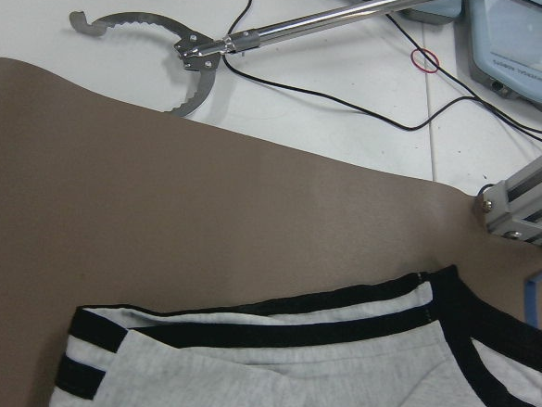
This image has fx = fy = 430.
Between the spot at (109, 369) and the spot at (320, 123), the object deeper in the scene is the spot at (320, 123).
Comparing the spot at (124, 325) with the spot at (218, 197), the nearer to the camera is the spot at (124, 325).
The distance from the camera to the spot at (204, 119) is 42.2 cm.
Taking depth into account, the spot at (124, 325) and the spot at (204, 119) are 25.9 cm apart.
In camera coordinates, the spot at (233, 277) has a depth of 24.4 cm.
